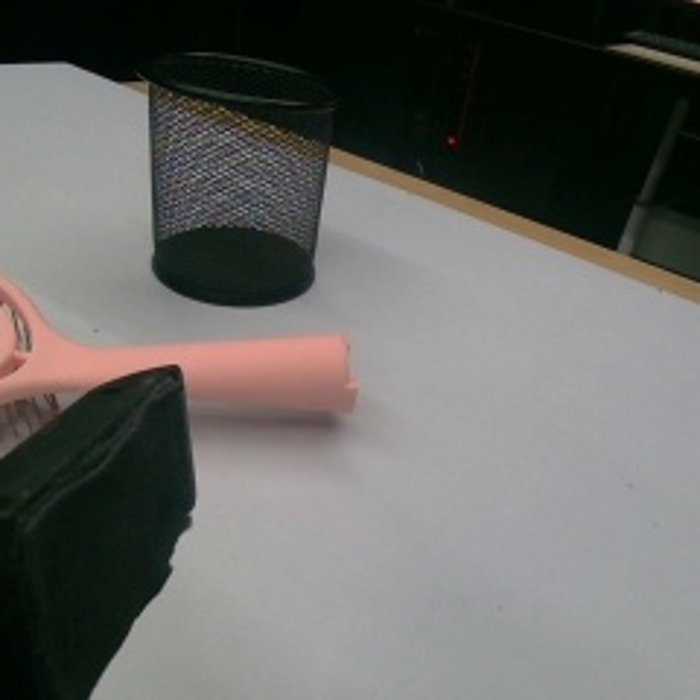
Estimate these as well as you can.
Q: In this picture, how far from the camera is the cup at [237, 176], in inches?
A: 11 in.
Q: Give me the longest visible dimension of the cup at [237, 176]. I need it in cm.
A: 13 cm.
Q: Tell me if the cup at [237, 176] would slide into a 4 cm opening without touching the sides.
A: No.
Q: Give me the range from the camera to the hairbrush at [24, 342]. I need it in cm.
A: 21 cm.
